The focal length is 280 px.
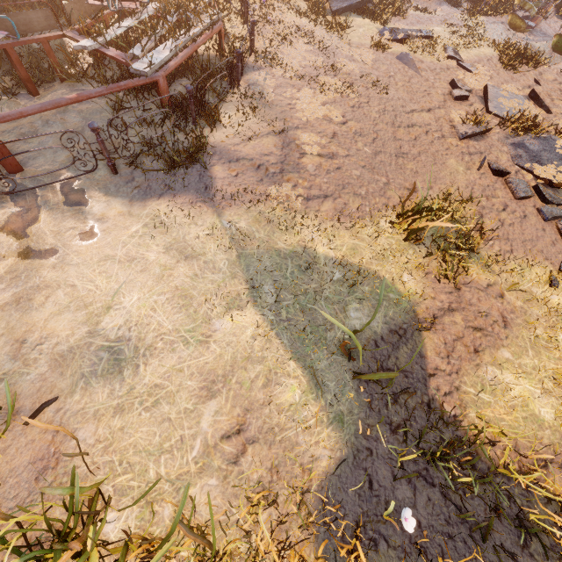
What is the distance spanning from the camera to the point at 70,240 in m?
4.50

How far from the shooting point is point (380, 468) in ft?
10.6

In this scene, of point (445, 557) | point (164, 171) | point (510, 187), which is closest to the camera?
point (445, 557)

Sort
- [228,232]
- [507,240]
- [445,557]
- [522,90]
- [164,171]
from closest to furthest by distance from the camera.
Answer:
[445,557], [228,232], [164,171], [507,240], [522,90]

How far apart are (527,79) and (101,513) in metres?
16.1

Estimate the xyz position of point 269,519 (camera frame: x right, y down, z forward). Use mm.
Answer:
(-122, 2462, 2902)

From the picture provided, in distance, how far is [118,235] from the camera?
458 centimetres

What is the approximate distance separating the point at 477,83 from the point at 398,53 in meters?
2.93

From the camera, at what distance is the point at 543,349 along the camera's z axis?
14.1 feet

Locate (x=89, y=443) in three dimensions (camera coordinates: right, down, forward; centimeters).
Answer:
(-209, 177, 306)

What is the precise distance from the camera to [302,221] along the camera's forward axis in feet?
16.8

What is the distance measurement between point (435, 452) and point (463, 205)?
4.88 meters

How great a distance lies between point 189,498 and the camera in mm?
2918

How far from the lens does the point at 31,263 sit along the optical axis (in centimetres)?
421

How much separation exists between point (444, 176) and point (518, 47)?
927 centimetres

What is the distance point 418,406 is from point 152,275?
4105mm

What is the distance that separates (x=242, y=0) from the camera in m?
8.83

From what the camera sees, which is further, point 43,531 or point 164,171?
point 164,171

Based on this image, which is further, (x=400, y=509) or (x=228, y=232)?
(x=228, y=232)

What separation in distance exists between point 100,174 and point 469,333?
22.9ft

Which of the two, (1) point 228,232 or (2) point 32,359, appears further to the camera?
(1) point 228,232

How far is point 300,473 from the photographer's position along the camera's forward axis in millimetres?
3133

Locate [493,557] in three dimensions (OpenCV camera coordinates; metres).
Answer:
(2.23, 2.89, 2.94)
